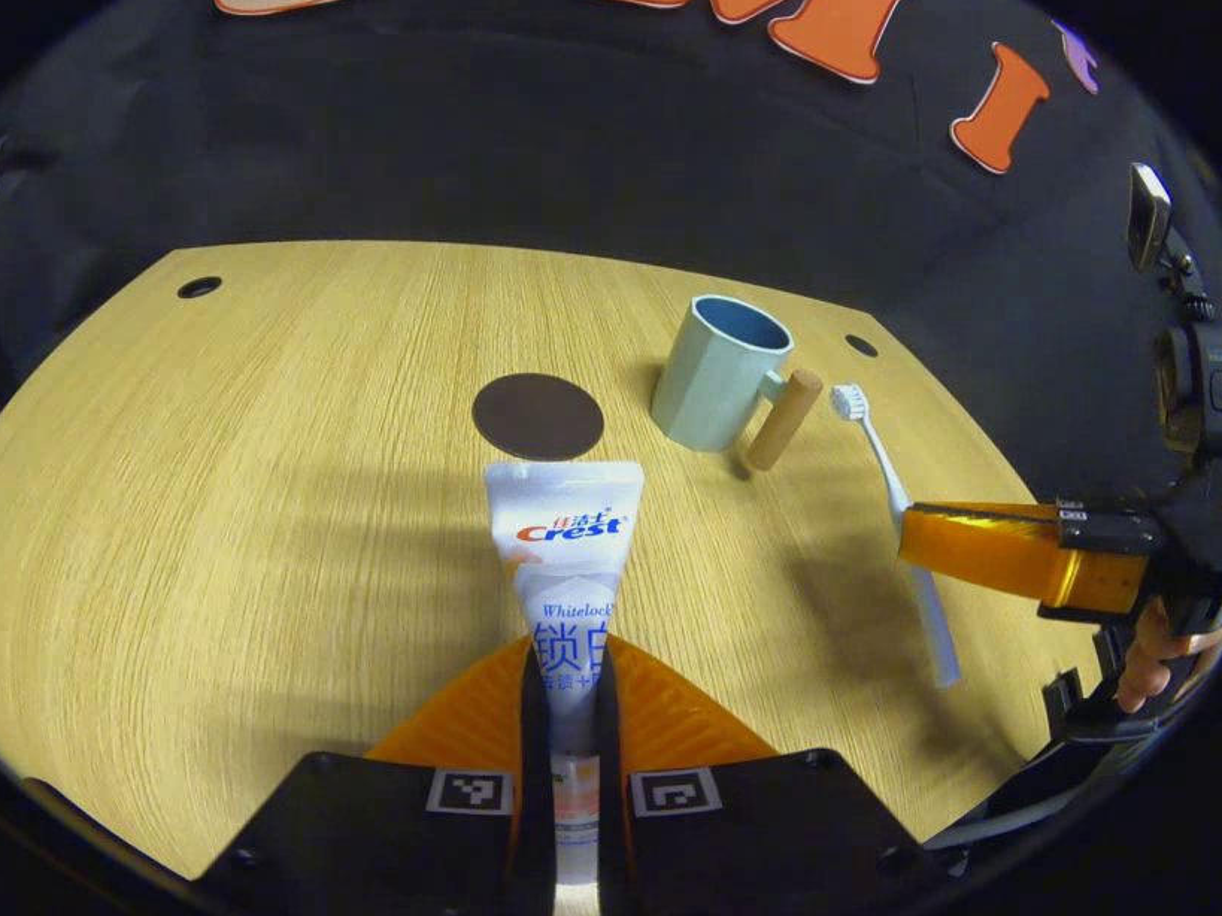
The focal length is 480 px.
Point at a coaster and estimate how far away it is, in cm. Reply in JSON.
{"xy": [537, 416], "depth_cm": 33.6}
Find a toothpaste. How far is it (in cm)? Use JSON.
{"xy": [566, 561], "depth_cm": 12.7}
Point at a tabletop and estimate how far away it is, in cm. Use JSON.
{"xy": [237, 488], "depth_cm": 24.0}
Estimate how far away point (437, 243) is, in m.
0.517
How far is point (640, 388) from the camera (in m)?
0.385
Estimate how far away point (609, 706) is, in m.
0.105
